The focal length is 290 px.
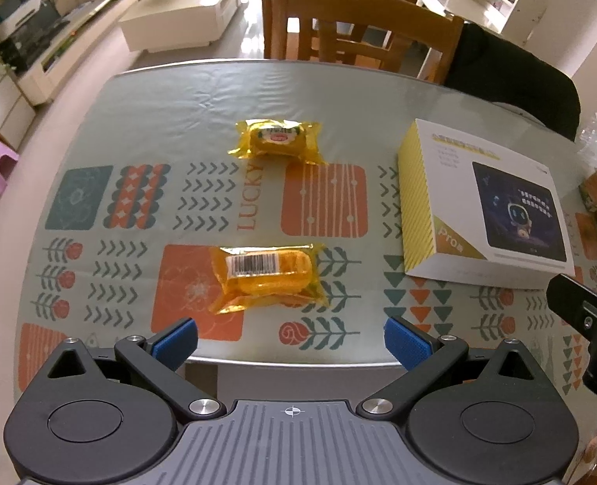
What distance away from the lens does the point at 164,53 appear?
144.6cm

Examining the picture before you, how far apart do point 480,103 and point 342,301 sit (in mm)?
505

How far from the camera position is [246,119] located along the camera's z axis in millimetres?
385

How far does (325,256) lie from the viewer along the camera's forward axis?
32.9 cm

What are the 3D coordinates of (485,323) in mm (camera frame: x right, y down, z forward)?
(247, 107, 316)

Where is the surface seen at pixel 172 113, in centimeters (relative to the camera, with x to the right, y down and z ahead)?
(-19.2, -19.7, 38.2)

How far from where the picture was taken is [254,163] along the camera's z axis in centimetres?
36.1

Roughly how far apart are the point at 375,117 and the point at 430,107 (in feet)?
0.413

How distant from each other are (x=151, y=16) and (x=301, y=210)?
1.879 m

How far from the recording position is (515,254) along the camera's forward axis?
0.264 metres

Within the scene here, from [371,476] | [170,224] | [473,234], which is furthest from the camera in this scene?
[170,224]

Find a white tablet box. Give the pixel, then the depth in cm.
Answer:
(479, 205), 27.9 cm

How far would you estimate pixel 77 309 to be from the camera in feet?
0.912

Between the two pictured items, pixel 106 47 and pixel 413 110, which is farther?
pixel 106 47

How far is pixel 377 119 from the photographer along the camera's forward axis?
40.8 cm

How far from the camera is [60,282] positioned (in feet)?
0.936

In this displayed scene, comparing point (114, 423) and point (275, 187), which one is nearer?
point (114, 423)

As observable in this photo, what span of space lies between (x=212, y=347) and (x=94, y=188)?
27.7cm
